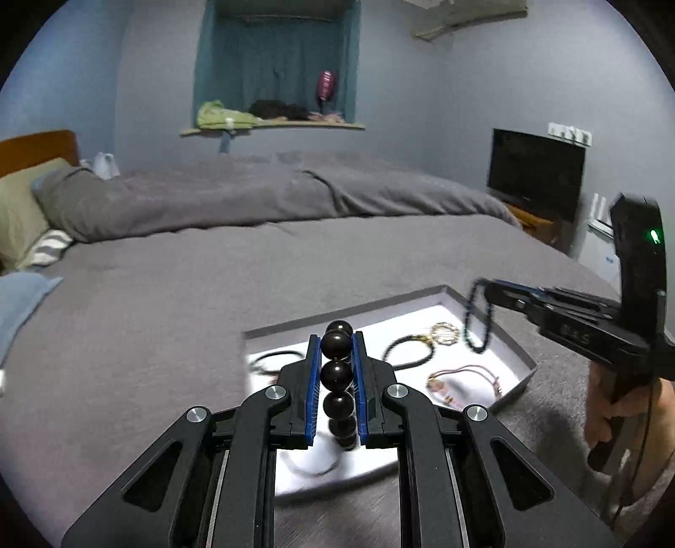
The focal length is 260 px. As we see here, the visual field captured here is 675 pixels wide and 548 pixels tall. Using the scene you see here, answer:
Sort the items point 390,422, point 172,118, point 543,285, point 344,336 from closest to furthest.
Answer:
point 390,422 → point 344,336 → point 543,285 → point 172,118

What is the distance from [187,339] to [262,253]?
272 mm

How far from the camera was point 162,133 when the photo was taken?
1.527 meters

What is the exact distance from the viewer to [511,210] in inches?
49.54

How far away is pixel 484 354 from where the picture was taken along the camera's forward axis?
0.282m

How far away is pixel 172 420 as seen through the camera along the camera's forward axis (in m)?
0.195

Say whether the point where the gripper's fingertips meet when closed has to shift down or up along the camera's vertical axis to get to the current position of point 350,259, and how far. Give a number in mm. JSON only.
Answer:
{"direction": "up", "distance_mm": 74}

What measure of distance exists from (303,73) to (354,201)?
2.469 m

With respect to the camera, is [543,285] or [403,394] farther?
[543,285]

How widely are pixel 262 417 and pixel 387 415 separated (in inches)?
1.47

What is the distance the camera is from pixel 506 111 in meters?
1.280

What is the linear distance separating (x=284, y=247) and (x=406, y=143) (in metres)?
2.319

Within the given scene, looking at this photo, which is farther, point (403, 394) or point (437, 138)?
point (437, 138)

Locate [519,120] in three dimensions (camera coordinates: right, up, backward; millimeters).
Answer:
(1242, 1085, -1198)

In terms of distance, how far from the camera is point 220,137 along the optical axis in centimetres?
174.7

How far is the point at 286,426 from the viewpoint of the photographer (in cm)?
6.7

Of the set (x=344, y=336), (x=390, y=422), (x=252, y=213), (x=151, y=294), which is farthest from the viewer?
(x=252, y=213)

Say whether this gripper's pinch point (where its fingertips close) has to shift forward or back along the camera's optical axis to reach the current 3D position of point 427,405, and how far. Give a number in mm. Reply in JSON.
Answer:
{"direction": "back", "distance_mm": 61}

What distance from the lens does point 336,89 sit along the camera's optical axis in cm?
216.3

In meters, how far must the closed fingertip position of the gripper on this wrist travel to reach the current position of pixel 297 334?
0.183

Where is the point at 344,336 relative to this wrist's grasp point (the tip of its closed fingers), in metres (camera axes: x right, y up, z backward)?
(0.003, 0.009, 0.016)

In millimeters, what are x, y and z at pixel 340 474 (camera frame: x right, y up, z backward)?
(3, -162, -172)

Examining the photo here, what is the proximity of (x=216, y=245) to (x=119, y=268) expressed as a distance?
0.255 meters

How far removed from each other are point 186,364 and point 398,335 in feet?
0.873

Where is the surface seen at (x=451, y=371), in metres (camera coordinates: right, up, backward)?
(0.130, -0.106, -0.265)

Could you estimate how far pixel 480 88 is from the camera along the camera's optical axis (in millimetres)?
1431

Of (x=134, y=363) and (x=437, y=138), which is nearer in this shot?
(x=134, y=363)
